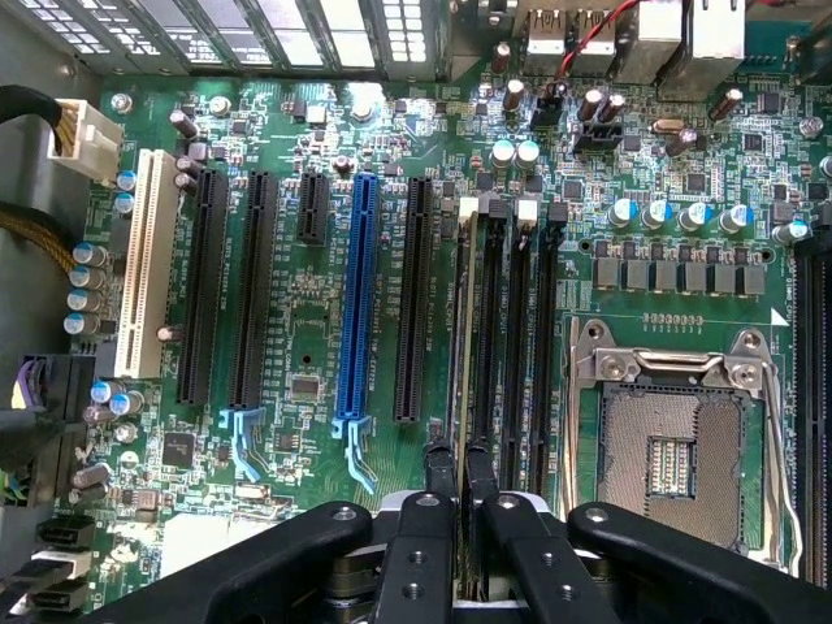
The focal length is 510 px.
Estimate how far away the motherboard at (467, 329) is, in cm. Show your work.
True size: about 27.4 cm
Edges: (75, 344), (795, 318)
Size in the image = sqrt((795 - 75)^2 + (344 - 318)^2) = 720 px
Depth = focal length * true size / size in the image = 510 * 27.4 / 720 = 19.4 cm
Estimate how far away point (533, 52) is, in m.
0.186
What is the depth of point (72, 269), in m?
0.199
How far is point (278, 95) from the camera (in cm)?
20.6
